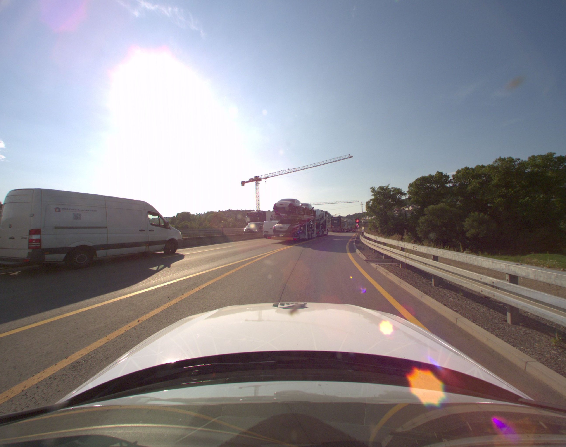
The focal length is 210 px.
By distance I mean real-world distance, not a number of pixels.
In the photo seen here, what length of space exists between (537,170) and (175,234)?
10248 cm

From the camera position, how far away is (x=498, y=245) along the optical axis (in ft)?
244

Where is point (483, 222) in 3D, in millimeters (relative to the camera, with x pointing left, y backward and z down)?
(-63719, -68634, 207)

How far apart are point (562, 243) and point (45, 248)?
96994mm

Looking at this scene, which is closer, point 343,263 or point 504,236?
point 343,263

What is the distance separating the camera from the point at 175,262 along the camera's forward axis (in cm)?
861

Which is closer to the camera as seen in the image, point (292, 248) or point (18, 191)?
point (18, 191)

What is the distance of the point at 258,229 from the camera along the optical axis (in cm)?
2701

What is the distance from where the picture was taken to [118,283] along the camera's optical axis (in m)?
5.40

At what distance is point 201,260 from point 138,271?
233 cm

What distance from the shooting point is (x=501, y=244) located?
72.4 m

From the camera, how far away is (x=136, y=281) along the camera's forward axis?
5561mm

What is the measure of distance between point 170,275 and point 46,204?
170 inches

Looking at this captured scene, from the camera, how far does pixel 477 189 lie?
7320cm

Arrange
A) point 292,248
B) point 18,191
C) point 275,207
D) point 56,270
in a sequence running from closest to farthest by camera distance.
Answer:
point 18,191
point 56,270
point 292,248
point 275,207

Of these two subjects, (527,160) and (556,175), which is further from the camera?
(527,160)

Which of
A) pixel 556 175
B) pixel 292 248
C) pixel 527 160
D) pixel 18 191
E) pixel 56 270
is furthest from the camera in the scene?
pixel 527 160

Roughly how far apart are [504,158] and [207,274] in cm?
9778

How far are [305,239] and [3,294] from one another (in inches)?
714

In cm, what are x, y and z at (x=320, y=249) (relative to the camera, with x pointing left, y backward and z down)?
(-204, -1311, 164)

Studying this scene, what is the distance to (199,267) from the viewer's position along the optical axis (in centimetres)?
748

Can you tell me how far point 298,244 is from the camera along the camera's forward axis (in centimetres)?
1588

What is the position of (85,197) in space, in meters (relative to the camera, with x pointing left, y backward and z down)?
(7.01, -7.37, -0.84)
